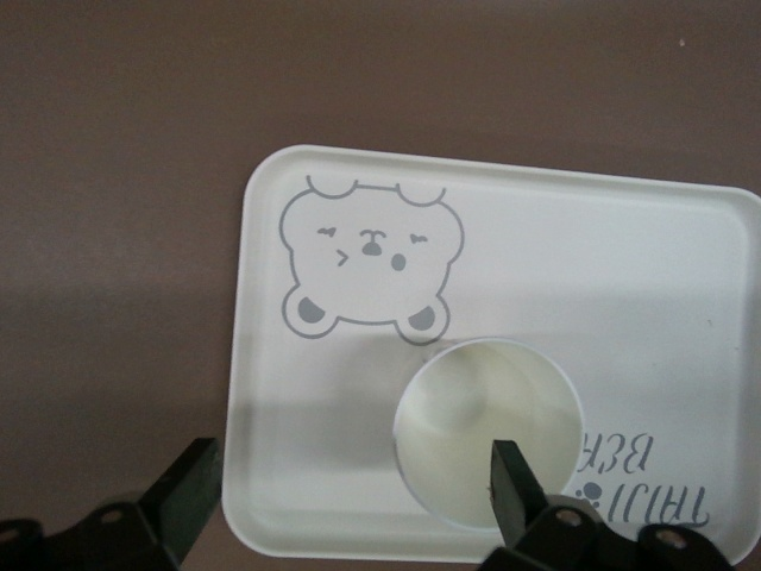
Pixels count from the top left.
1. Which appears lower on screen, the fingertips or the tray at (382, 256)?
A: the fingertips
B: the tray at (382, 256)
A
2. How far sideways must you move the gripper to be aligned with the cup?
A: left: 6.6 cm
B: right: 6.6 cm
B
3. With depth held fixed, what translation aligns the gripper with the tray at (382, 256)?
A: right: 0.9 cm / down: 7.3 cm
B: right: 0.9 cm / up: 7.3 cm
B
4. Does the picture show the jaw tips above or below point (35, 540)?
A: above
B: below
A
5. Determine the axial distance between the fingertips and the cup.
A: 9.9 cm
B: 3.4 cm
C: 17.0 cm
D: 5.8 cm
A
